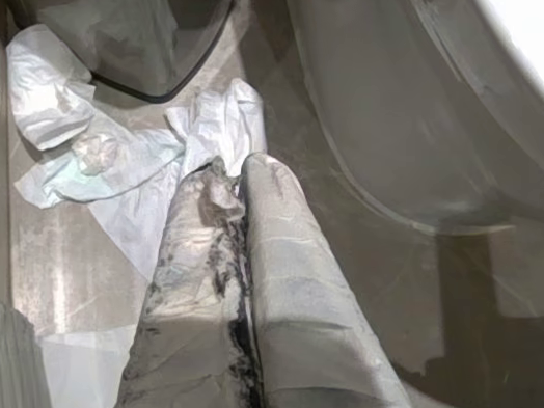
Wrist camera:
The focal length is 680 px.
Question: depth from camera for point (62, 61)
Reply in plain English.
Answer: About 68.9 centimeters.

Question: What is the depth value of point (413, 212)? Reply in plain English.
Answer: Depth: 69.3 centimeters.

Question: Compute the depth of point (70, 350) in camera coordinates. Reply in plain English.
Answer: Estimated at 64.0 centimeters.

